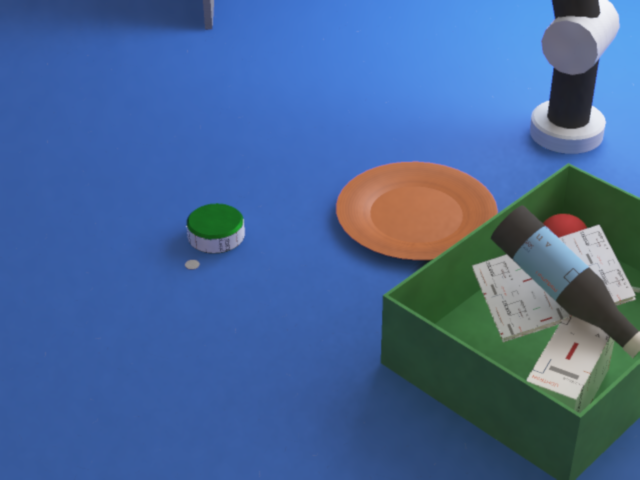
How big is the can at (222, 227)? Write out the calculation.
Real size ≈ 8.2 cm
Opposite edges: (187, 230), (243, 226)
Apparent size = √((243 - 187)² + (230 - 226)²) = 56 px
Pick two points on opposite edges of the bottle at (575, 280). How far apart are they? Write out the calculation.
Real size ≈ 5.8 cm
Opposite edges: (557, 301), (589, 267)
Apparent size = √((589 - 557)² + (301 - 267)²) = 47 px
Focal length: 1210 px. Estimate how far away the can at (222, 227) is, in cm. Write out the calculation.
Depth = focal length × real size / apparent size = 1210 × 8.2 / 56 = 177.2 cm
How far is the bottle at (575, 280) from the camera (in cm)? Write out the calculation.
Depth = focal length × real size / apparent size = 1210 × 5.8 / 47 = 149.3 cm
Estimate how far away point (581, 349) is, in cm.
149.7
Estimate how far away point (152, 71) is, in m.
2.190
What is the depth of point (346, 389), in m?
1.568
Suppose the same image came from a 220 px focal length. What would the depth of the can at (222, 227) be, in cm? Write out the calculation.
Depth = focal length × real size / apparent size = 220 × 8.2 / 56 = 32.2 cm
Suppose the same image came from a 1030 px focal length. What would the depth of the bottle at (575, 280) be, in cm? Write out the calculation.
Depth = focal length × real size / apparent size = 1030 × 5.8 / 47 = 127.1 cm
